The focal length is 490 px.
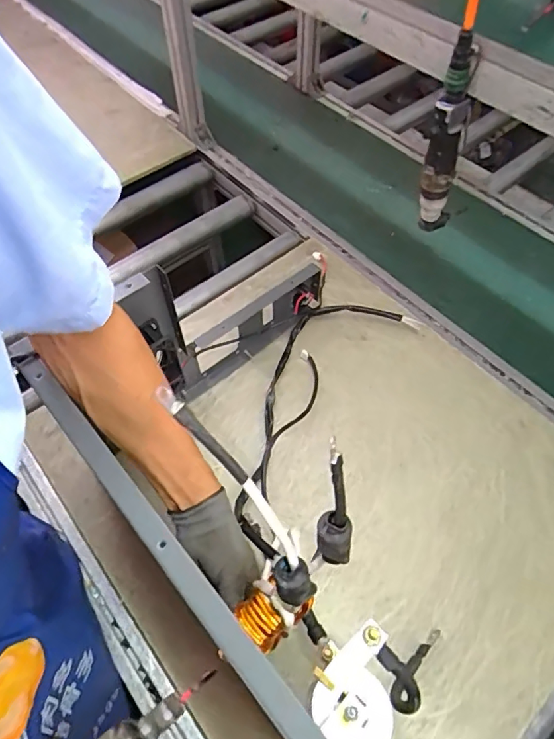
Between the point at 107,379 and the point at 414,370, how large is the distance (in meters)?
0.51

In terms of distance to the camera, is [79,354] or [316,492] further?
[316,492]

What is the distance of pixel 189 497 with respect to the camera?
502 millimetres

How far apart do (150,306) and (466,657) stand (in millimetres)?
548

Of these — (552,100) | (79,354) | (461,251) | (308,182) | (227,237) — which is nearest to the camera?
(79,354)

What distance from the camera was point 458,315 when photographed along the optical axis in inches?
33.44

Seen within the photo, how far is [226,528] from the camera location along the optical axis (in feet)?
1.63

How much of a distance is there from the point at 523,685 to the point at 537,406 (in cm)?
38.1

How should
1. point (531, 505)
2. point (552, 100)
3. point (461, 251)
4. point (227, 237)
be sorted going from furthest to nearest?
point (227, 237) > point (461, 251) > point (531, 505) > point (552, 100)

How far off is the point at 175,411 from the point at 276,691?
196 mm

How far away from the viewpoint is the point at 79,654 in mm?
466

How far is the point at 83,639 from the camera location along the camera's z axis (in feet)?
1.56

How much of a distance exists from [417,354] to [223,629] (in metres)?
0.57

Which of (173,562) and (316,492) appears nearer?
(173,562)

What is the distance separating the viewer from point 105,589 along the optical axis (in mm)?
610

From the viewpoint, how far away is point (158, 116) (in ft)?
3.74

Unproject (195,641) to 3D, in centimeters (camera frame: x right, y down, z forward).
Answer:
(-9.5, 31.7, 57.5)

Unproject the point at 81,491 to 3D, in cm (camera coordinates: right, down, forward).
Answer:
(-26.4, 16.4, 66.1)

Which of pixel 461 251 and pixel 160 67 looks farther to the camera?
pixel 160 67

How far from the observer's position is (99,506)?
0.66 metres

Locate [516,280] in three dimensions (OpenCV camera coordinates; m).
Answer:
(0.471, -0.176, 0.960)

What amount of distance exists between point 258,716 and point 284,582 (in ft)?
0.97

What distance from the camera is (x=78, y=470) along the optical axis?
0.67 meters
